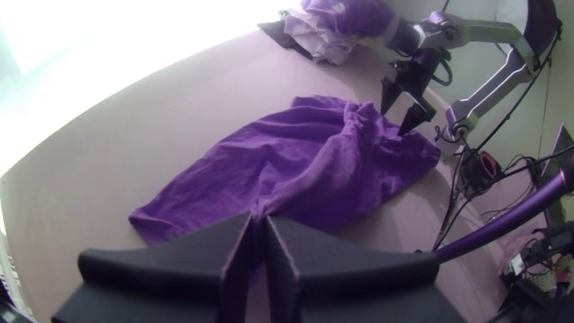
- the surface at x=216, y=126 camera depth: 18.8 inches
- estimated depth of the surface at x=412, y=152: 19.6 inches
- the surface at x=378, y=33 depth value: 26.9 inches
